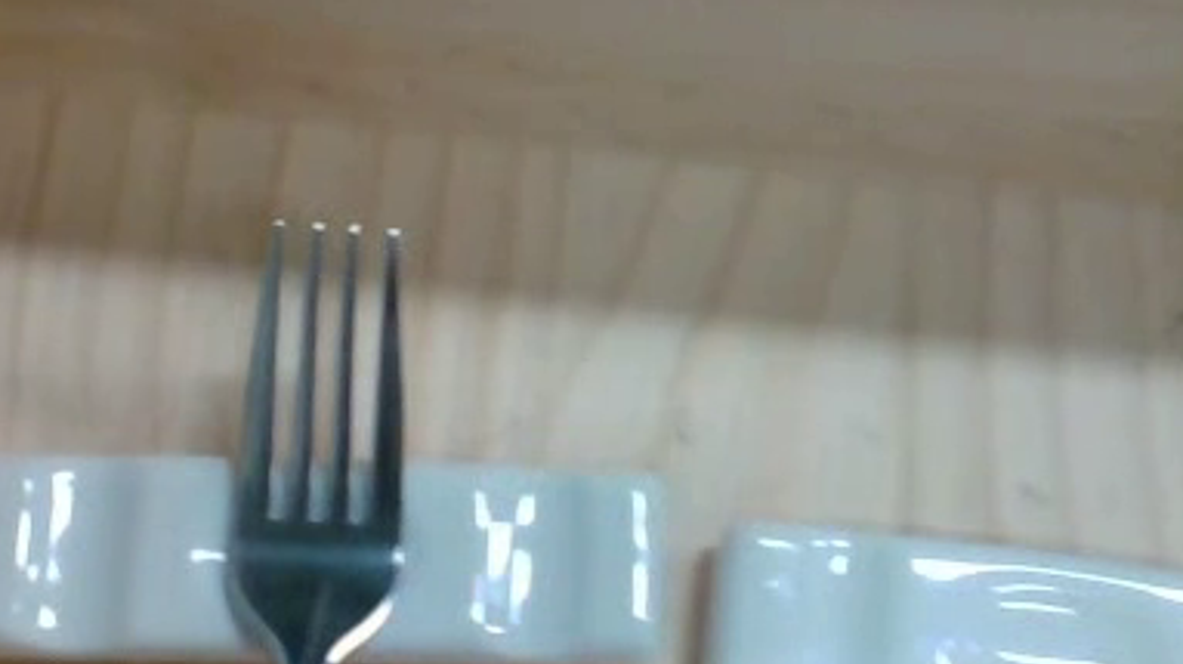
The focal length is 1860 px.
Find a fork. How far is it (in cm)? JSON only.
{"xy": [316, 557], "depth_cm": 29.2}
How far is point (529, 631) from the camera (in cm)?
29.4
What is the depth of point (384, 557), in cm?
29.3
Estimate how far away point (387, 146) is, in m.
0.330
